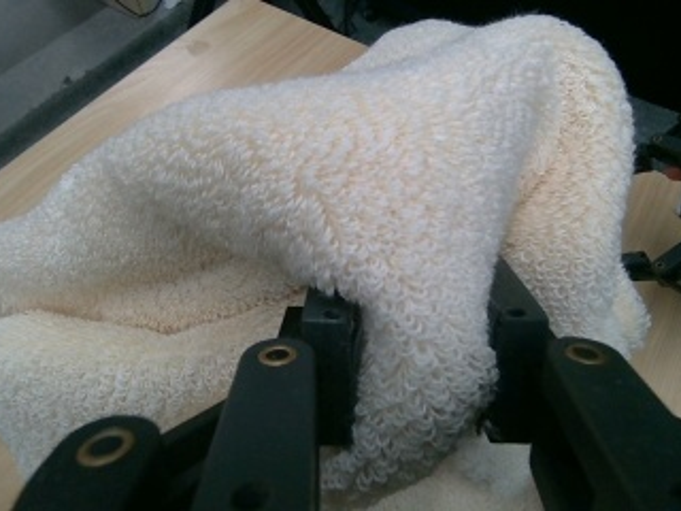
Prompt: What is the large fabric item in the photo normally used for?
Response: It is normally used for drying things, such as skin or hands.

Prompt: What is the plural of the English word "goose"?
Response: Geese

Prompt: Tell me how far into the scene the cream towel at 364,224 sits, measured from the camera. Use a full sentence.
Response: The camera sees the cream towel at 364,224 at a depth of 3.1 inches.

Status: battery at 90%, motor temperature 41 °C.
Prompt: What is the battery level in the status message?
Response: The battery level is 90%.

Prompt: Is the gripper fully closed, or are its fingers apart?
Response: The gripper's fingers are apart, so it is not fully closed.

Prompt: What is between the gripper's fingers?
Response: A fold of cream terry cloth

